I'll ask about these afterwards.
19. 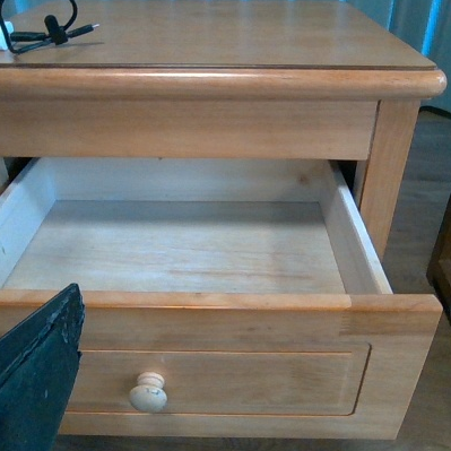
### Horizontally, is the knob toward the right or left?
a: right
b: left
b

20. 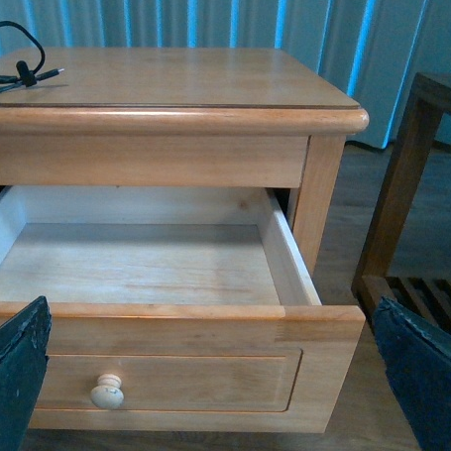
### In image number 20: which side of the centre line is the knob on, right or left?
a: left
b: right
a

